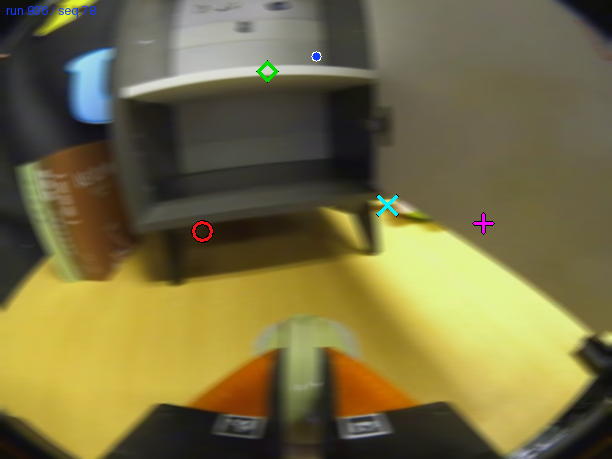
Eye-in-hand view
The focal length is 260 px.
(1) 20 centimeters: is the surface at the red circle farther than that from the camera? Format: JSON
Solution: {"estimate": true}
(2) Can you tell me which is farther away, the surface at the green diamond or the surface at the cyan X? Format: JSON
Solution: {"estimate": "surface at the cyan X"}
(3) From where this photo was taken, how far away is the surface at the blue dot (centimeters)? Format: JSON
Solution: {"estimate_cm": 48.8}
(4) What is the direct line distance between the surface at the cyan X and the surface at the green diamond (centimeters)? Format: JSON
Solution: {"estimate_cm": 47.3}
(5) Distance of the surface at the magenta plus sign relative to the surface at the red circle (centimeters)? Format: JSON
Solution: {"estimate_cm": 51.2}
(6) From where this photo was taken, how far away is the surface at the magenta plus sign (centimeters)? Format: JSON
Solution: {"estimate_cm": 19.1}
